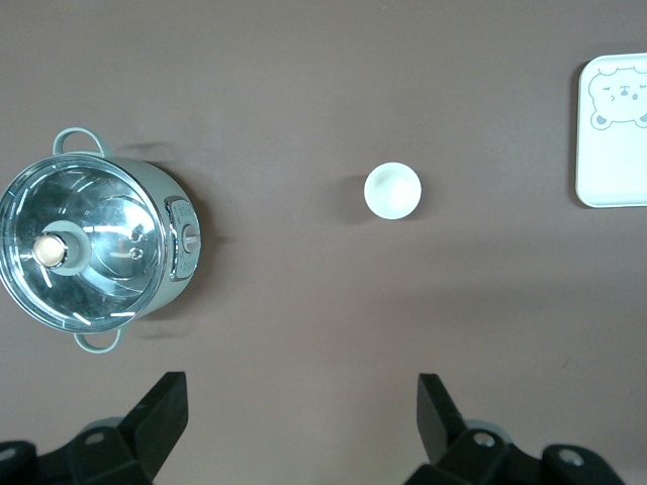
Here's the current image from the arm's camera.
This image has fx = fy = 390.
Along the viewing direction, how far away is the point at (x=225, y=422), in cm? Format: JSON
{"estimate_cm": 68}
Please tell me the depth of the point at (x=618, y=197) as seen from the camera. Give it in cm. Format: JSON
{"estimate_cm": 59}
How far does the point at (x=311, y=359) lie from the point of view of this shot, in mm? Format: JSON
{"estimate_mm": 654}
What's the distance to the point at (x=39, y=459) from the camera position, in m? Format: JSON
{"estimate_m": 0.10}
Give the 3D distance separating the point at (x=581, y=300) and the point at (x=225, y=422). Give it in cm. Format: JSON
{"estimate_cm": 62}
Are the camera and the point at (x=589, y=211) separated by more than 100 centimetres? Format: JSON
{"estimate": false}
